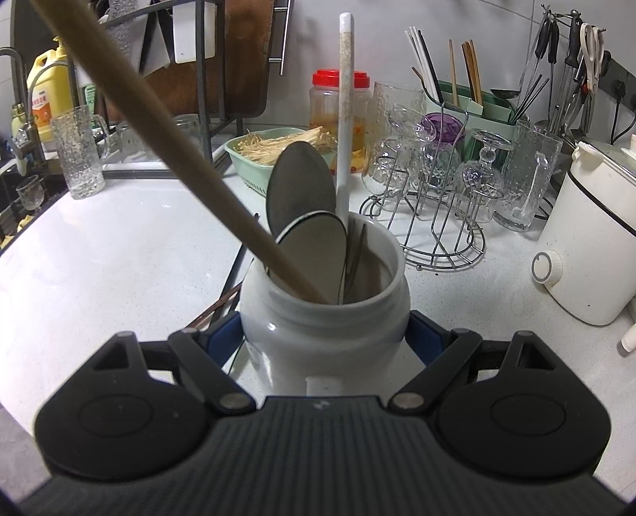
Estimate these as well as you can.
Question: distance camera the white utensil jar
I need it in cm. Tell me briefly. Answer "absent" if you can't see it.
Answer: Somewhere near 9.7 cm.

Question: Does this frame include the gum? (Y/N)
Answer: N.

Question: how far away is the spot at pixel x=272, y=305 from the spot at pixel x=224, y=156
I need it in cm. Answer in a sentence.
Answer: They're about 44.6 cm apart.

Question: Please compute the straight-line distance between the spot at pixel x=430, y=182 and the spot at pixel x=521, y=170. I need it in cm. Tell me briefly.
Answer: Estimated: 13.8 cm.

